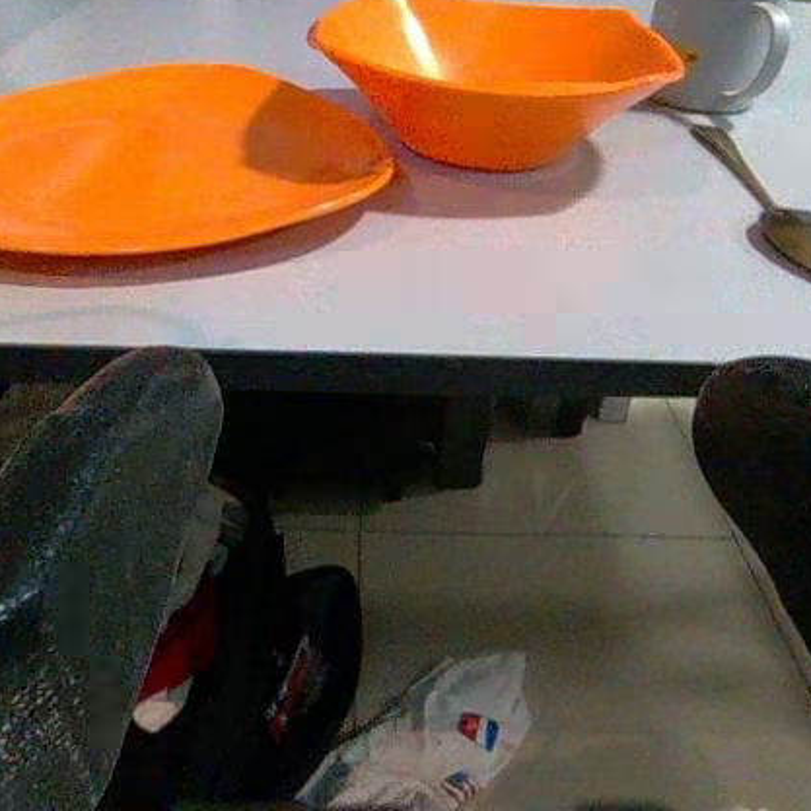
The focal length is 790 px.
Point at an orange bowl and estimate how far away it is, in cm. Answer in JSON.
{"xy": [411, 51], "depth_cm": 44.5}
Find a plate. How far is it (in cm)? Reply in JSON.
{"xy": [156, 158], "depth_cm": 36.5}
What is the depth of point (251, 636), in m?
0.77
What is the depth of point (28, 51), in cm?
51.1
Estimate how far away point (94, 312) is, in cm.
25.6
